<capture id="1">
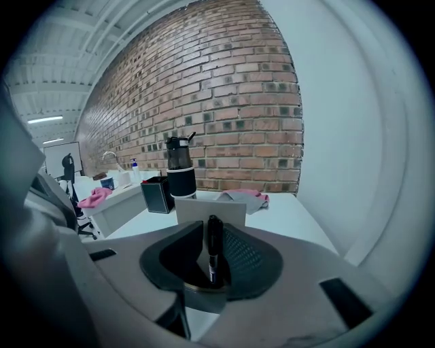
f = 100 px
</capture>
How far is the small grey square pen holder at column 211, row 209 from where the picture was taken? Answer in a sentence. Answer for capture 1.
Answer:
That's 0.119 m.
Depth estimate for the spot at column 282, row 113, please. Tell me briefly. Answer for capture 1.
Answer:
Close to 0.385 m.
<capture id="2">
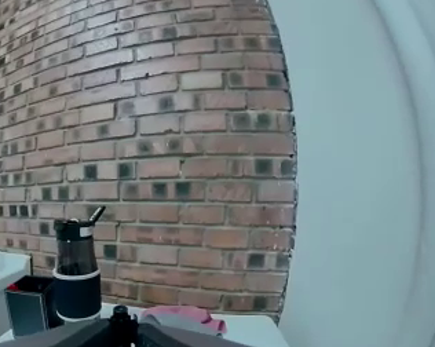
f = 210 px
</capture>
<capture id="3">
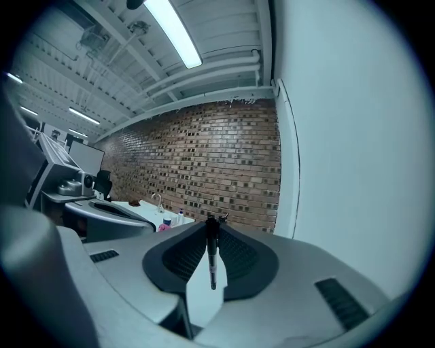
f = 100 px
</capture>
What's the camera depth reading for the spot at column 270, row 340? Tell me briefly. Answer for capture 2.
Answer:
Close to 0.379 m.
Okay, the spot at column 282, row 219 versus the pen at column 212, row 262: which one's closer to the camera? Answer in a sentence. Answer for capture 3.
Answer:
The pen at column 212, row 262 is in front.
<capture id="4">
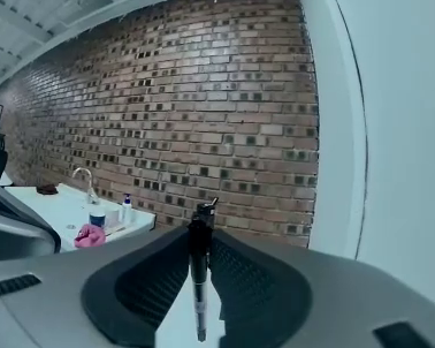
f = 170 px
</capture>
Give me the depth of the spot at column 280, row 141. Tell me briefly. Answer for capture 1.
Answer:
Somewhere near 0.422 m.
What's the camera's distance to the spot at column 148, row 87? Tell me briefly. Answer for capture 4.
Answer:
Close to 1.016 m.
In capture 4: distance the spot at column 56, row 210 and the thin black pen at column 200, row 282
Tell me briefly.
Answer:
Around 1.154 m.
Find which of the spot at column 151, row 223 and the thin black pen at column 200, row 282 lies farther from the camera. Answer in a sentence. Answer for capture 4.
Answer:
I'd go with the spot at column 151, row 223.
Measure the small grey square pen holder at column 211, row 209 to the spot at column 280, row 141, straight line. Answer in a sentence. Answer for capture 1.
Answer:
I get 0.470 m.
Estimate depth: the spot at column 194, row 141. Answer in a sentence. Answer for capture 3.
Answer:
The camera is 1.335 m from the spot at column 194, row 141.
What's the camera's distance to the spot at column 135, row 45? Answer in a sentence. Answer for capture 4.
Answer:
I'd estimate 1.048 m.
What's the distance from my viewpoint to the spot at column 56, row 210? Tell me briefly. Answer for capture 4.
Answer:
Roughly 0.799 m.
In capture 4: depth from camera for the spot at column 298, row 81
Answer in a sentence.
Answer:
The spot at column 298, row 81 sits about 0.816 m away.
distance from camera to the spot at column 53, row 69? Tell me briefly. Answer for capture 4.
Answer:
Approximately 1.349 m.
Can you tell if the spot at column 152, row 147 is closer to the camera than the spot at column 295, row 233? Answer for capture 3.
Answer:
No
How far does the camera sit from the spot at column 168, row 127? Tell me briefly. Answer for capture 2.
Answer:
Roughly 0.578 m.
